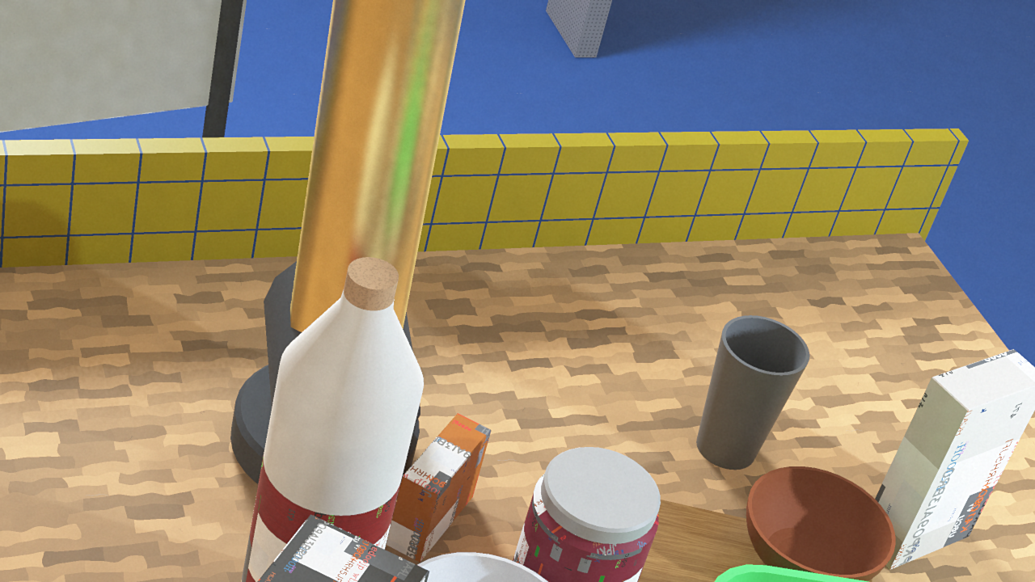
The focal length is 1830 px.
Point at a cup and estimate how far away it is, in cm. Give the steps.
Pixel: (749, 389)
Endpoints: (708, 460), (777, 321)
Apparent span = sqrt((777 - 708)^2 + (460 - 321)^2) = 155 px
Actual span: about 12.5 cm
Distance = focal length * actual span / apparent span = 1830 * 12.5 / 155 = 147.6 cm
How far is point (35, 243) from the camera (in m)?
1.470
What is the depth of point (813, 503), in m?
1.428
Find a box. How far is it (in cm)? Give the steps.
Pixel: (956, 453)
Endpoints: (896, 567), (1003, 352)
Apparent span = sqrt((1003 - 896)^2 + (567 - 352)^2) = 240 px
Actual span: about 18.8 cm
Distance = focal length * actual span / apparent span = 1830 * 18.8 / 240 = 143.3 cm
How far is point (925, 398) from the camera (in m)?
1.348
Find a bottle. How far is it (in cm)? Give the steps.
Pixel: (339, 421)
Endpoints: (271, 413), (411, 438)
Apparent span = sqrt((411 - 271)^2 + (438 - 413)^2) = 142 px
Actual span: about 8.6 cm
Distance = focal length * actual span / apparent span = 1830 * 8.6 / 142 = 110.8 cm
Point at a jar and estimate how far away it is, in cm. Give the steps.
Pixel: (590, 518)
Endpoints: (531, 501), (653, 538)
Apparent span = sqrt((653 - 531)^2 + (538 - 501)^2) = 127 px
Actual span: about 8.8 cm
Distance = focal length * actual span / apparent span = 1830 * 8.8 / 127 = 126.8 cm
